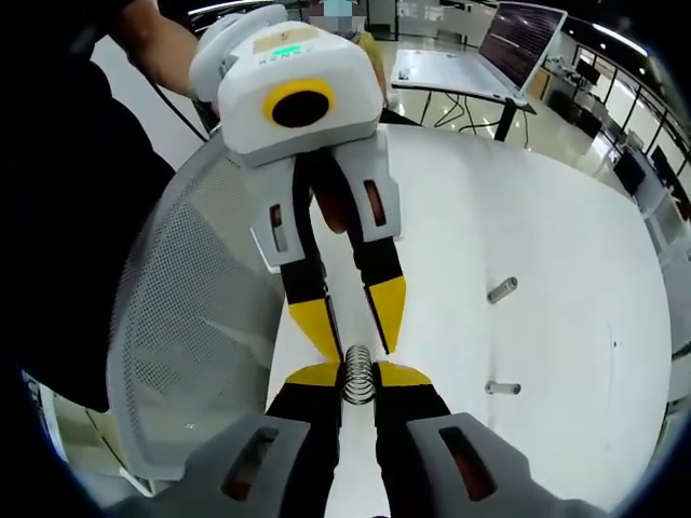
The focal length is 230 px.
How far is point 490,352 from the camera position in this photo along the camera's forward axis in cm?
23.2

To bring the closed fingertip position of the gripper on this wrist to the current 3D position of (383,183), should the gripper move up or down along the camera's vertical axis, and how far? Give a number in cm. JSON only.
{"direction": "up", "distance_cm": 10.6}

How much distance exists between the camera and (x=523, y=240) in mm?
298

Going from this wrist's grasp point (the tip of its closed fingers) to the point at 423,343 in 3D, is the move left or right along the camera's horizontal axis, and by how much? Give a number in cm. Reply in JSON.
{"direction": "right", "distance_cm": 7.5}

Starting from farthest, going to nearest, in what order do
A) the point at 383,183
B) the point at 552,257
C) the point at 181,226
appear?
1. the point at 552,257
2. the point at 181,226
3. the point at 383,183

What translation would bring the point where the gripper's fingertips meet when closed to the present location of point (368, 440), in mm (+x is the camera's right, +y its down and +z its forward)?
(11, 136, 73)

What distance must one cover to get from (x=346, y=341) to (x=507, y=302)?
8.67 inches

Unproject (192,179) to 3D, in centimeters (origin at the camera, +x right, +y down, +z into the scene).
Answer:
(-19.4, -10.0, 20.9)

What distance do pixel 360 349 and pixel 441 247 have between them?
0.217 metres

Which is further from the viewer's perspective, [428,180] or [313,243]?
[428,180]

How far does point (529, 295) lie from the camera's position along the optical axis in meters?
0.258

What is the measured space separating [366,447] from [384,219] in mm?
241

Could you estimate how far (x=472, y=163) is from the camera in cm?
38.1

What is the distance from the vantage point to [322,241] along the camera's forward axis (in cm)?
31.8

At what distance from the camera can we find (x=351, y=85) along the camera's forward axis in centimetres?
6.7

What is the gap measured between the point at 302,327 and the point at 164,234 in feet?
0.665

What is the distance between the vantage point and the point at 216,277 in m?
0.260

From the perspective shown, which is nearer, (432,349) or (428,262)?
(432,349)

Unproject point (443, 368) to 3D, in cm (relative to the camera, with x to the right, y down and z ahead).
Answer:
(10.1, 12.1, 23.1)

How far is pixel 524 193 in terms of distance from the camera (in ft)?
1.126

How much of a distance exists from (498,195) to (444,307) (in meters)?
0.242

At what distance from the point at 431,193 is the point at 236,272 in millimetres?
322

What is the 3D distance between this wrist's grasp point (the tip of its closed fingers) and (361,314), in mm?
142

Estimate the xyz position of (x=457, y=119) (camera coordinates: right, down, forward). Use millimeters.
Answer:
(930, -1321, 1636)

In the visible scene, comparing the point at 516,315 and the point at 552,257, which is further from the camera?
the point at 552,257

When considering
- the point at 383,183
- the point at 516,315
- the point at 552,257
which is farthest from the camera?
the point at 552,257

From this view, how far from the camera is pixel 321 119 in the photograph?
0.083m
